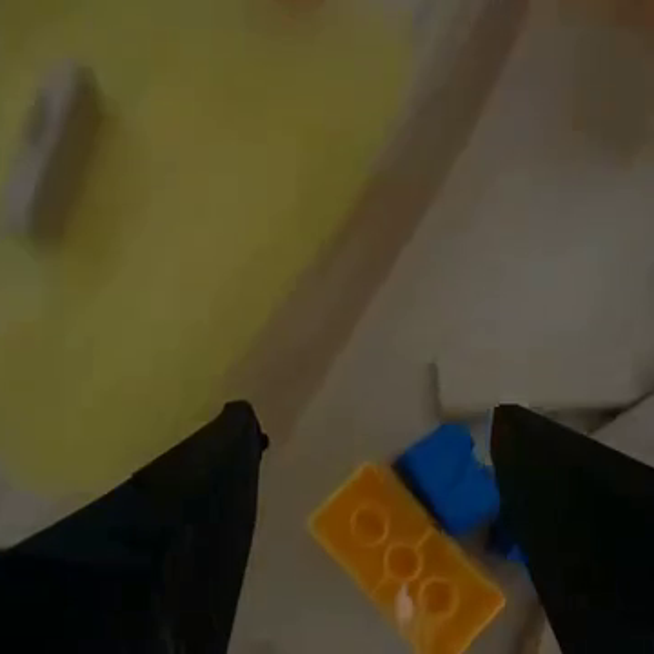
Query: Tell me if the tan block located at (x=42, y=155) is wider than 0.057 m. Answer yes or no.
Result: No.
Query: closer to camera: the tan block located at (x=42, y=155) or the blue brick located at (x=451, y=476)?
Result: blue brick
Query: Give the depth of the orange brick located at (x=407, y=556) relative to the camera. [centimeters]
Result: 19.4
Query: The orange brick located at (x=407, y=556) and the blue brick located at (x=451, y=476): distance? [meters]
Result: 0.030
